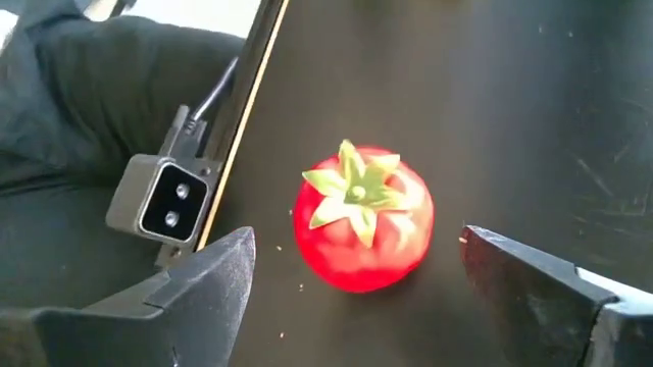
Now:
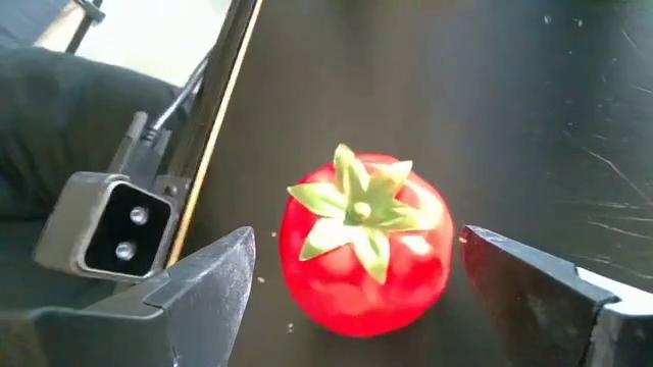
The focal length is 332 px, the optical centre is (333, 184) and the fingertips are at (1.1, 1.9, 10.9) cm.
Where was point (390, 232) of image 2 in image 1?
[378, 210]
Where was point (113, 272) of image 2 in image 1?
[164, 235]
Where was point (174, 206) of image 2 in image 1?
[209, 185]
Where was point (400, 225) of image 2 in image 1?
[386, 204]
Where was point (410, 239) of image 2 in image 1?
[394, 216]
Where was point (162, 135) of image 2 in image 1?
[200, 125]
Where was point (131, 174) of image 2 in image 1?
[176, 157]
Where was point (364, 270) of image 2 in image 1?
[357, 238]
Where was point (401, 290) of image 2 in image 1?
[387, 255]
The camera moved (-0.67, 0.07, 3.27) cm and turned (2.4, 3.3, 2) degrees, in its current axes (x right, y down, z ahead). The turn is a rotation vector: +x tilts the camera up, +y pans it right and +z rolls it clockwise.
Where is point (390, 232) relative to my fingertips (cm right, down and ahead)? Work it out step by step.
Match in image 1: (378, 210)
Lens distortion: small
With the camera's turn undone = (378, 210) rotated by (-2.4, -3.3, -2) degrees = (360, 223)
Parallax in x = 360 − 390 = -30 px
Pixels from centre = 360 − 333 = 27 px
Depth = (focal length × move right − pixels from centre × move ahead) / parallax = (332 × (-0.67) − 27 × 3.27) / (-30) = (-222.44 − 88.29) / (-30) = -310.73 / (-30) = 10.4 cm
Right of the camera = (x − centre x) × depth / focal length = (390 − 333) × 10.4 / 332 = 1.8 cm
Down from the camera = (y − centre y) × depth / focal length = (232 − 184) × 10.4 / 332 = 1.5 cm
From the fingertips = (right, down, depth) − fingertips = (1.8, 1.5, 10.4) − (1.1, 1.9, 10.9) = (0.7, -0.4, -0.5) cm
Would the fingertips close on that exact spot? yes
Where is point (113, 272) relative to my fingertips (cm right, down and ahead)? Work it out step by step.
Match in image 1: (164, 235)
Lens distortion: small
With the camera's turn undone = (164, 235) rotated by (-2.4, -3.3, -2) degrees = (140, 258)
Parallax in x = 140 − 113 = 27 px
Pixels from centre = 140 − 333 = -193 px
Depth = (focal length × move right − pixels from centre × move ahead) / parallax = (332 × (-0.67) − (-193) × 3.27) / 27 = (-222.44 − (-631.11)) / 27 = 408.67 / 27 = 15.1 cm
Right of the camera = (x − centre x) × depth / focal length = (113 − 333) × 15.1 / 332 = -10.0 cm
Down from the camera = (y − centre y) × depth / focal length = (272 − 184) × 15.1 / 332 = 4.0 cm
From the fingertips = (right, down, depth) − fingertips = (-10.0, 4.0, 15.1) − (1.1, 1.9, 10.9) = (-11.1, 2.1, 4.2) cm
Would the fingertips close on that exact spot? no
